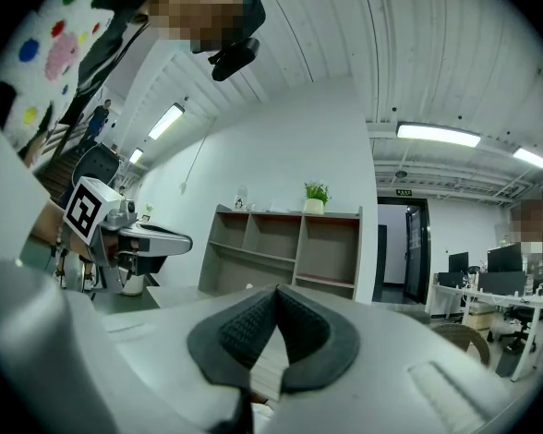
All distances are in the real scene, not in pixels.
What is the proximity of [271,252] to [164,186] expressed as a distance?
2.31m

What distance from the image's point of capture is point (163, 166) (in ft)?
8.17

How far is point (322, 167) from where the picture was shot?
80.3cm

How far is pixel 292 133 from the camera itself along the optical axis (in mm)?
1014

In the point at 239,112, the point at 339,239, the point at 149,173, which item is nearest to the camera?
the point at 339,239

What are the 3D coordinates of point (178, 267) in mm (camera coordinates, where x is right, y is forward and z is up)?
(-906, 1192, -491)

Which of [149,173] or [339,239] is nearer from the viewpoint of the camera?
[339,239]

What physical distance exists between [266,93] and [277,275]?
6.154ft

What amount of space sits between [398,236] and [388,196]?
1432 millimetres

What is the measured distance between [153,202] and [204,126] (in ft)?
5.30

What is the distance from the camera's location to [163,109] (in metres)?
1.71

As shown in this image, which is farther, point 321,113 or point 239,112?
point 239,112

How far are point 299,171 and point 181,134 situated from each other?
2.86 meters

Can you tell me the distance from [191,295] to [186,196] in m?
1.21

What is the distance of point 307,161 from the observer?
86.8 centimetres

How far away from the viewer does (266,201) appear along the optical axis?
3.003ft

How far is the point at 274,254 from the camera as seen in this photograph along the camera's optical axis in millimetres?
763

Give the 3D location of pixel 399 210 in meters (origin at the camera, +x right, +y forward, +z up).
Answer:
(3.778, 3.264, 0.198)

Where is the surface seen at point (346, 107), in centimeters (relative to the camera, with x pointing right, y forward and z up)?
(59.4, 86.2, 87.5)

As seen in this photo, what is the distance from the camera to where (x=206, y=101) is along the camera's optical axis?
1621 millimetres

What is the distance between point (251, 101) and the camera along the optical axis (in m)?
1.59

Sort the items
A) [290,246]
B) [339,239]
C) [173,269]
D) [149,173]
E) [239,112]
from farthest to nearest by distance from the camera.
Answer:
[149,173], [239,112], [173,269], [290,246], [339,239]
